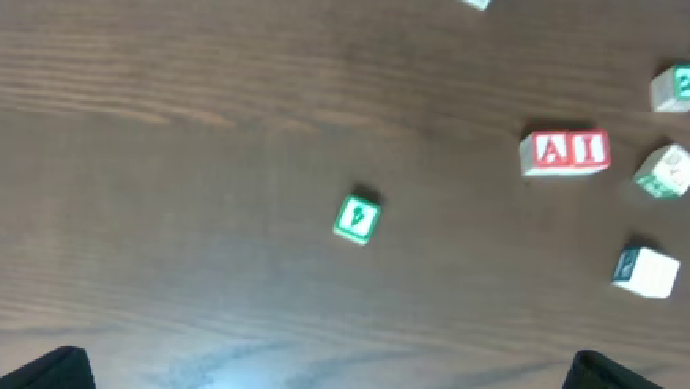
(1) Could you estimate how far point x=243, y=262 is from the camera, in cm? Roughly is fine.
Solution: 43 cm
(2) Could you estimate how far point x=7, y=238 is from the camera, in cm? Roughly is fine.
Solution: 43 cm
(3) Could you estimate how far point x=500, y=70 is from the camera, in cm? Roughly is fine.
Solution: 46 cm
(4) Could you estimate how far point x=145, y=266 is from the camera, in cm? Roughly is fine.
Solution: 43 cm
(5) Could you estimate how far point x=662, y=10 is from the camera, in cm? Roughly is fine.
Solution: 47 cm
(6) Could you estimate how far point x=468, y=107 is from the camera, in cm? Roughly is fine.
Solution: 45 cm
